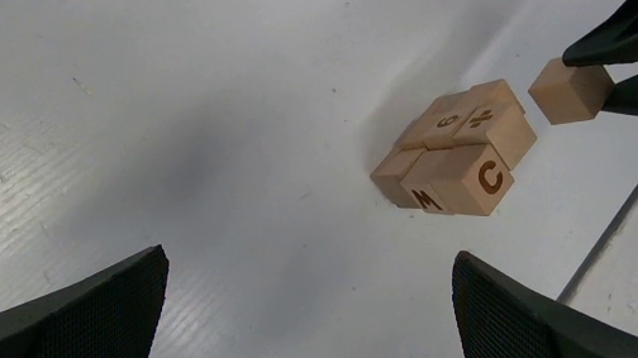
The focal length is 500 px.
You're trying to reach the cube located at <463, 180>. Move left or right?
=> right
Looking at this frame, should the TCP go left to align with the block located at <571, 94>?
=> No.
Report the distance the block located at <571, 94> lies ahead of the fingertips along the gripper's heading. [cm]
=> 14.2
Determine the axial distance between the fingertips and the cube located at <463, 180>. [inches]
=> 3.9
